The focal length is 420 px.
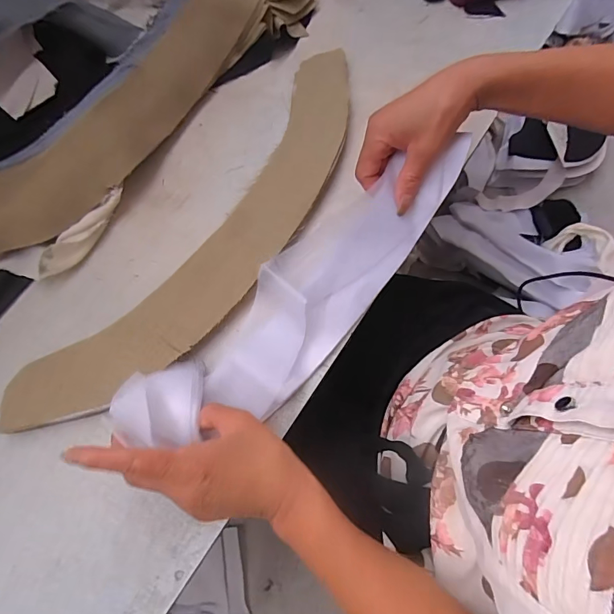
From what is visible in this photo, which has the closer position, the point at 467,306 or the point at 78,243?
the point at 78,243

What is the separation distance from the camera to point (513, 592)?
202 millimetres

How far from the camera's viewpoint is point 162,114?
421 mm

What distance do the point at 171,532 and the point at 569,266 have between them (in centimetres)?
78.5

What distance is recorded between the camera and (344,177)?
43.2 cm

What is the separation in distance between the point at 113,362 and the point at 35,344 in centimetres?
8.4

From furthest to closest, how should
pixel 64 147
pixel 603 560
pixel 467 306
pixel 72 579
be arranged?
pixel 467 306, pixel 64 147, pixel 72 579, pixel 603 560

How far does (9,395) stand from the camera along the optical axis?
33.7 cm

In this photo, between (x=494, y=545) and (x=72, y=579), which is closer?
(x=494, y=545)

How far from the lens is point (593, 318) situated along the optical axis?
0.854 feet

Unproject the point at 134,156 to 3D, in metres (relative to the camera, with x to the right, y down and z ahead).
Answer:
(-0.167, -0.145, 0.401)

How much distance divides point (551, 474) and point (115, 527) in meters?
0.32

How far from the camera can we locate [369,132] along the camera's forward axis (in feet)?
1.15

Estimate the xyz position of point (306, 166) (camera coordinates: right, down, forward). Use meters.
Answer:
(-0.001, -0.142, 0.421)

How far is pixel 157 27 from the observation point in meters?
0.43

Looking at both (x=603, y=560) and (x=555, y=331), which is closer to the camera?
(x=603, y=560)

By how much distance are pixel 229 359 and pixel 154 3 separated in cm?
42.4

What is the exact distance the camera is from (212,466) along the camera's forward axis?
28.1 cm

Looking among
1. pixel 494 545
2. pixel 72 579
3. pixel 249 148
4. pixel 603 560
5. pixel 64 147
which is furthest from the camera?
pixel 249 148

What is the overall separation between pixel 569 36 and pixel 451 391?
106.3 centimetres

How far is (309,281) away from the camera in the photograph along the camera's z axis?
1.237 ft

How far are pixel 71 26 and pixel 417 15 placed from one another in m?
0.38

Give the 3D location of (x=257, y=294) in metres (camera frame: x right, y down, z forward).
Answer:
(-0.045, -0.011, 0.374)
